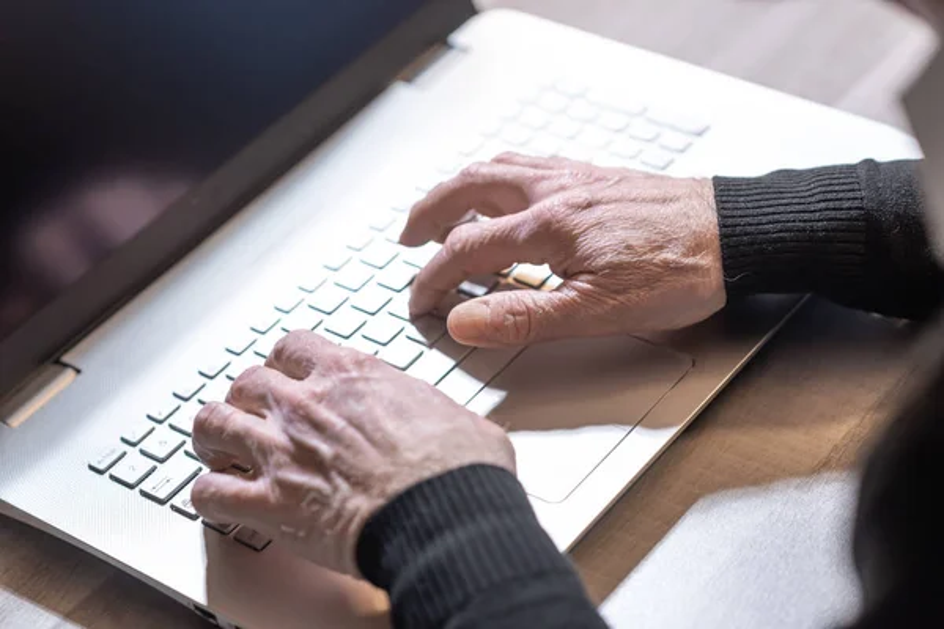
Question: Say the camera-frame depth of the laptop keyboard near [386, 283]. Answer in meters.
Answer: 0.864 m

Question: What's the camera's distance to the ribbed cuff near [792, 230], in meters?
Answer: 0.824 m

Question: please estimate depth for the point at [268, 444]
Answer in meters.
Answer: 0.749 m

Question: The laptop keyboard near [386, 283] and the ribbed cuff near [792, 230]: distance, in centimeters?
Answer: 18.7 cm

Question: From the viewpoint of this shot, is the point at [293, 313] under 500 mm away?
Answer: nope

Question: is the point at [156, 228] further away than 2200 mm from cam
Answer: nope

